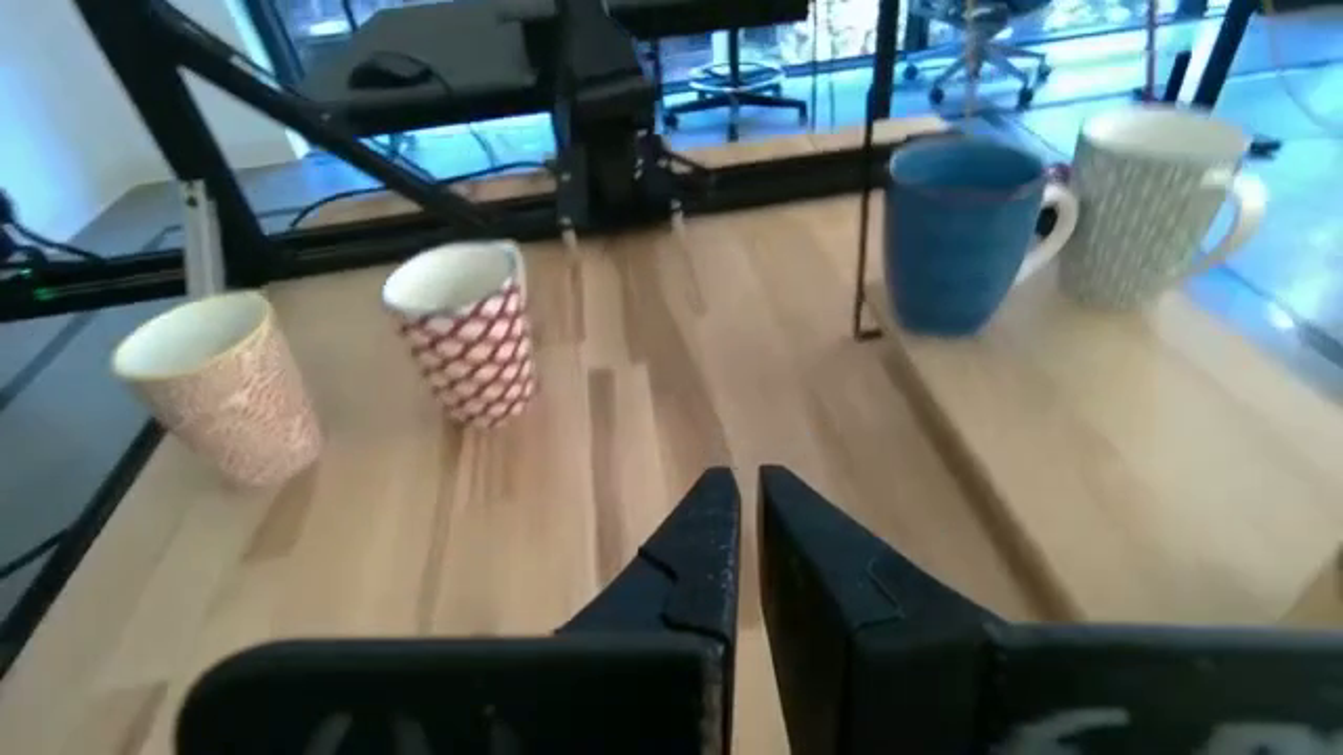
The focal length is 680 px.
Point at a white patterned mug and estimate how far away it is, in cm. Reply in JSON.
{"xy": [1159, 158], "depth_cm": 36.5}
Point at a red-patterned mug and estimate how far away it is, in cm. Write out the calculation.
Location: (441, 282)
Endpoints: (449, 244), (468, 423)
Size in the image = sqrt((468 - 449)**2 + (423 - 244)**2) = 180 px
Actual size ~ 12.2 cm
Distance = focal length * actual size / size in the image = 680 * 12.2 / 180 = 46.1 cm
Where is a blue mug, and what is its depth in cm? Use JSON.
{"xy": [968, 229], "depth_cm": 36.5}
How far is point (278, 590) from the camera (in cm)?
38.3
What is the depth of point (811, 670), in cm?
7.4
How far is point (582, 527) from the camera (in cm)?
39.9
